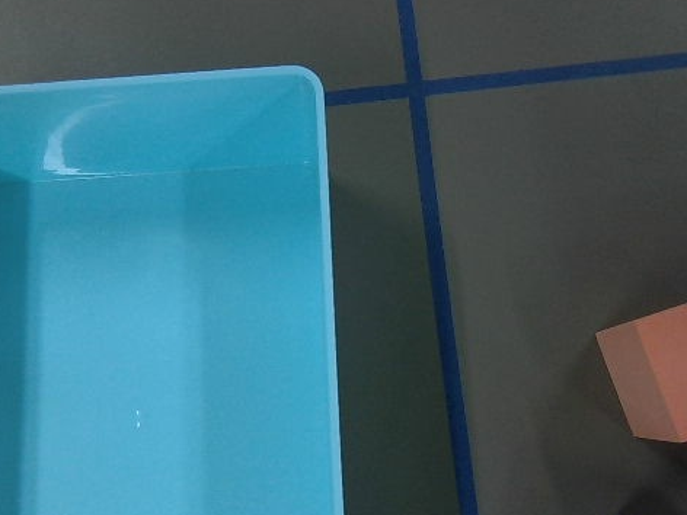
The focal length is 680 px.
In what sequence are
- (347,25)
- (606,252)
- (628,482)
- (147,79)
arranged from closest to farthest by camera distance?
(147,79) < (628,482) < (606,252) < (347,25)

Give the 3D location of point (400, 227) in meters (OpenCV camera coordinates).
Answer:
(0.035, -0.018, 0.412)

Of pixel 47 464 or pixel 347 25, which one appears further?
pixel 347 25

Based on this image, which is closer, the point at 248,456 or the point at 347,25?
the point at 248,456

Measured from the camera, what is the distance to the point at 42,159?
1.322 ft

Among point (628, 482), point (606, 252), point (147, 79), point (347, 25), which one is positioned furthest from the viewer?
point (347, 25)

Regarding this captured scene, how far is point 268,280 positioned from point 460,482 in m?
0.16

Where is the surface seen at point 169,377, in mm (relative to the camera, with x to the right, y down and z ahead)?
(-102, 71, 393)

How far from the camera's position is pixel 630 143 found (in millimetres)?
419

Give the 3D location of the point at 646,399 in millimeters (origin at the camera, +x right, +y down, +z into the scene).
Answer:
(159, 74, 351)

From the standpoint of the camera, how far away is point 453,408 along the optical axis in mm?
388

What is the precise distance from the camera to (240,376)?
0.39m

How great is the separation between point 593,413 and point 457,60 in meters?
0.23

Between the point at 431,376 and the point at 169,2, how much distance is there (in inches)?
11.56

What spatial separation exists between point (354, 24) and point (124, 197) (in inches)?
7.19

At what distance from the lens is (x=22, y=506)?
1.245ft

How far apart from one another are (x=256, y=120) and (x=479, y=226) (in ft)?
0.48

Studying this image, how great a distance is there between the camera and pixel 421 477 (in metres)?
0.38

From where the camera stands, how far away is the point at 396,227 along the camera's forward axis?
412mm

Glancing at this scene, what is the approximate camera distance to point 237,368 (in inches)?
15.49

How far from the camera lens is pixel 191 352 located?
0.40 metres
